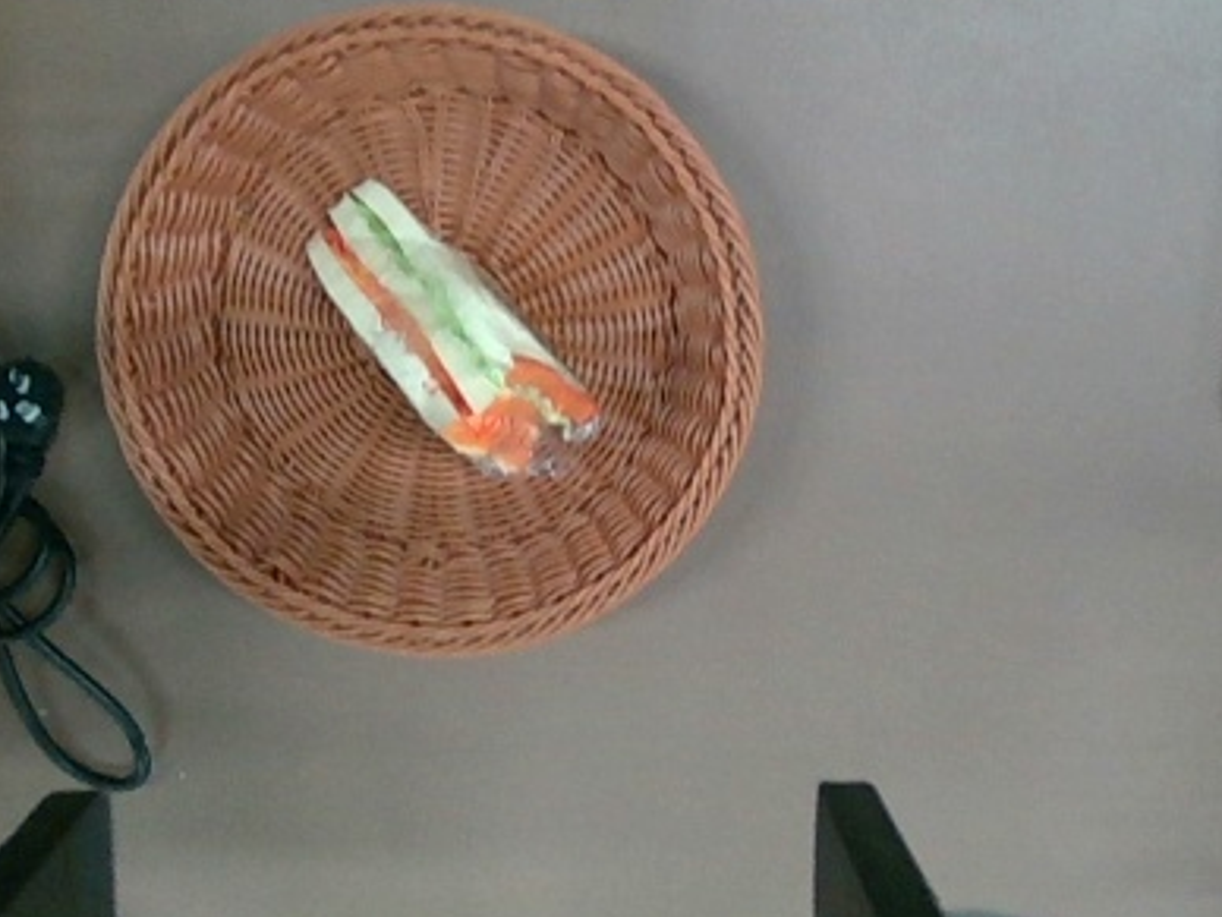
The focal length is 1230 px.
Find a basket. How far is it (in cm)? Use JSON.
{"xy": [225, 367], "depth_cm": 57.6}
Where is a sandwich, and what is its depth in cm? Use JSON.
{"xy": [451, 332], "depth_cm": 53.7}
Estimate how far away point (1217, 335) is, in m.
0.598
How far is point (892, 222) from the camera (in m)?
0.590
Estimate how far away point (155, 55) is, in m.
0.573
